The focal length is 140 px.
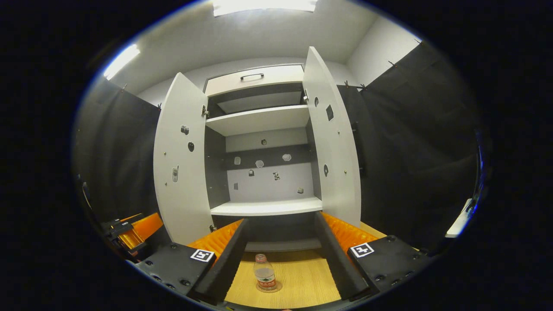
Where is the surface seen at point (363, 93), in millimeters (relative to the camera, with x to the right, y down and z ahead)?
(867, -754, 1044)

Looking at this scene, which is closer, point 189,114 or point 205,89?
point 189,114

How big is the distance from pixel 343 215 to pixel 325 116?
0.331 meters

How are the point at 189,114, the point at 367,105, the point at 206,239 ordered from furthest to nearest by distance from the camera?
1. the point at 367,105
2. the point at 189,114
3. the point at 206,239

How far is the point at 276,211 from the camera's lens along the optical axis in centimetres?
55.1

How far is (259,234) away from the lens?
0.706 meters

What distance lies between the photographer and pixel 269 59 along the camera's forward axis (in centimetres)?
157.5

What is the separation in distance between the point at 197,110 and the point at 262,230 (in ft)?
2.703

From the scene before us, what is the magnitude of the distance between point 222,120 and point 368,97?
129.6 cm

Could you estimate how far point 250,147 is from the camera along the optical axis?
85.2cm

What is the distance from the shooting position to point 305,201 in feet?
2.209

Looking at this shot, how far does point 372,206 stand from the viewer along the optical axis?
0.887m

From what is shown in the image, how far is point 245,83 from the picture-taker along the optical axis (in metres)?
0.568

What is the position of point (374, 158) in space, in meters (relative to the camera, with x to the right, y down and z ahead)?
(0.797, -0.006, 0.931)

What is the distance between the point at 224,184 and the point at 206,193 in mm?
250

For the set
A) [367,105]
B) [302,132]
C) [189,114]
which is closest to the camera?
[189,114]

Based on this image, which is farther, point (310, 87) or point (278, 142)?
point (278, 142)

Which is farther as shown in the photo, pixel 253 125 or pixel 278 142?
pixel 278 142

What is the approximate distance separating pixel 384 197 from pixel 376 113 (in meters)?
0.839

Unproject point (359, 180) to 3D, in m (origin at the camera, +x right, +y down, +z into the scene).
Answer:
(0.175, 0.052, 0.254)

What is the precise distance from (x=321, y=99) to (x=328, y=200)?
0.387 meters

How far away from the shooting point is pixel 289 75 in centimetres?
56.8

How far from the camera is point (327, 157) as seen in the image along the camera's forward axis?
43.4cm
